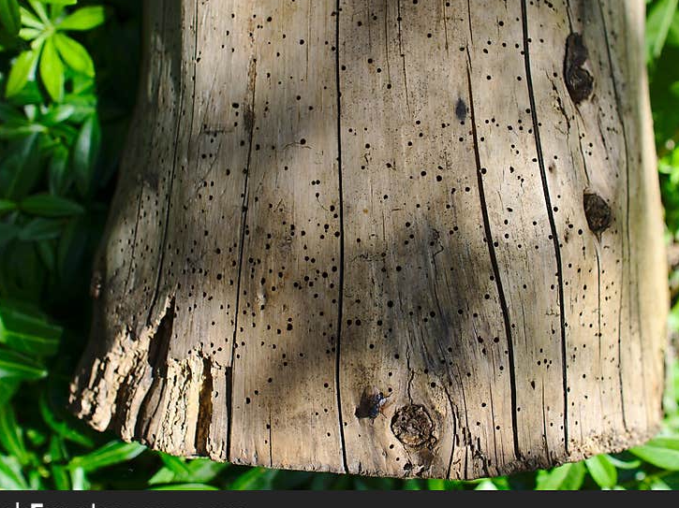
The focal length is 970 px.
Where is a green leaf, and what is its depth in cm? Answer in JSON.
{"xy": [673, 453], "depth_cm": 54.2}
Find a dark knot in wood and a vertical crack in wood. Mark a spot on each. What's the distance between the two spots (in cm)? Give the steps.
Dark knot in wood: at (577, 69), depth ≈ 45.4 cm
Vertical crack in wood: at (494, 259), depth ≈ 43.2 cm
Gap in the image plane ≈ 9.8 cm
Depth gap = 45.4 - 43.2 = 2.2 cm
Straight-line distance = sqrt(gap in the image plane^2 + depth gap^2) = sqrt(9.8^2 + 2.2^2) = 10.0 cm
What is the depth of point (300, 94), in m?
0.438
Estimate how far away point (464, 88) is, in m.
0.434
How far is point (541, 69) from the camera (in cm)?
44.5
